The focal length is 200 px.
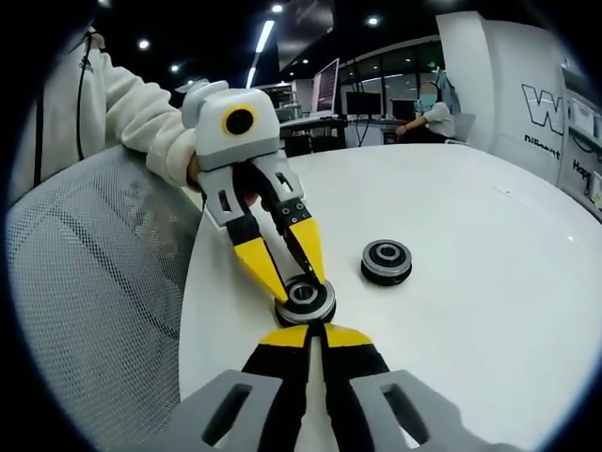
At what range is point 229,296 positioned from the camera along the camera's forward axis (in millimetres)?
159

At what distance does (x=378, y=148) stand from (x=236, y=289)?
0.630m

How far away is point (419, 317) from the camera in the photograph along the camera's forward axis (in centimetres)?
11.8

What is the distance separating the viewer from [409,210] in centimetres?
24.5

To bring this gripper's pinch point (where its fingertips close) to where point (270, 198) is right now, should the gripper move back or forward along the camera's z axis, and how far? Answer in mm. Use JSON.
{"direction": "forward", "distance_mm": 30}

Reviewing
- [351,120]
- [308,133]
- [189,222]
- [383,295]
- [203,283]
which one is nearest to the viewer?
[383,295]

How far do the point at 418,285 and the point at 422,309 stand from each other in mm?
24

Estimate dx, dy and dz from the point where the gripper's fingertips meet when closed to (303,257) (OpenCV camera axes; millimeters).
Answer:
(-8, -43, 15)

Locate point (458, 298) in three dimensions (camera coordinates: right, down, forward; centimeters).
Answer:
(12.1, 5.5, 12.2)

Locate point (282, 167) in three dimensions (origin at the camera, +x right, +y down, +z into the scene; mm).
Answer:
(-23, -55, 163)

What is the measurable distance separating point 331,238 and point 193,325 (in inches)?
6.33

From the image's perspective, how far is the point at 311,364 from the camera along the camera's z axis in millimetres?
104

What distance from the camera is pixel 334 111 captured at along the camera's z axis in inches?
25.17

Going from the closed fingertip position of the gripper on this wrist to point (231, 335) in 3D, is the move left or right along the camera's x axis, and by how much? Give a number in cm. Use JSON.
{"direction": "left", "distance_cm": 6.1}

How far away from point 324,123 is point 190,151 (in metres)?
0.630

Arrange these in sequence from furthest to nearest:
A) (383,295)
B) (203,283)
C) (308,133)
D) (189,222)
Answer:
(308,133) > (189,222) > (203,283) > (383,295)

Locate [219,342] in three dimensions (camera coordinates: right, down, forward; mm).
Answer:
(-66, 82, 120)

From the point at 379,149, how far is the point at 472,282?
56.9 cm

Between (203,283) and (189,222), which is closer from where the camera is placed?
(203,283)

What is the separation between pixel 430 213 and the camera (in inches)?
9.21

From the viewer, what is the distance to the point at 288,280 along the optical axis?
141mm

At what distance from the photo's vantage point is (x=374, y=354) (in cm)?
7.3

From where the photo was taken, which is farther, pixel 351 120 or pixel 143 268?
pixel 351 120

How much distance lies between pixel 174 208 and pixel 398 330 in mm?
324

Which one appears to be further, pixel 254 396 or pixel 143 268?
pixel 143 268

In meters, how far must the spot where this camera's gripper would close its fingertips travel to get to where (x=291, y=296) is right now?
0.025

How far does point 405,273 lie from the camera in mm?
142
